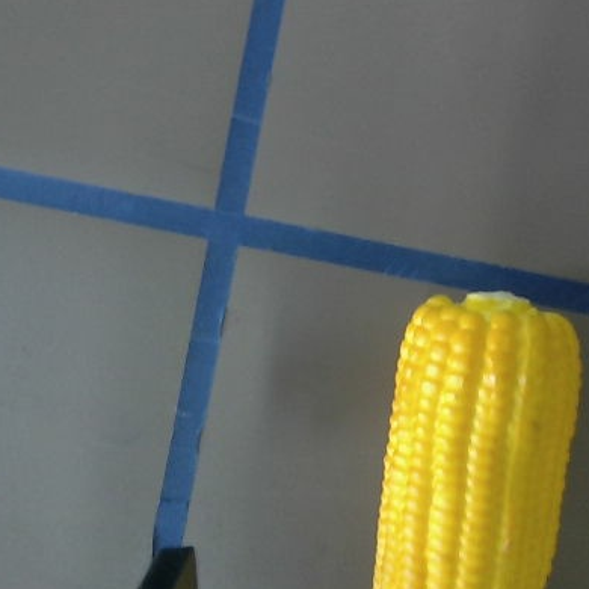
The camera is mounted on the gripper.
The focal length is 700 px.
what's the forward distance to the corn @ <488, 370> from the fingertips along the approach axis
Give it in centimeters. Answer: Around 2.8 cm forward.
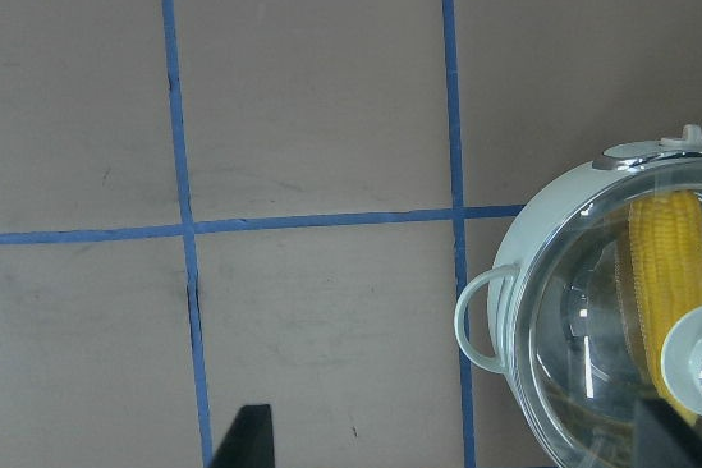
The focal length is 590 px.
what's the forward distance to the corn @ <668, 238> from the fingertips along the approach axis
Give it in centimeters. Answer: Around 25.6 cm forward.
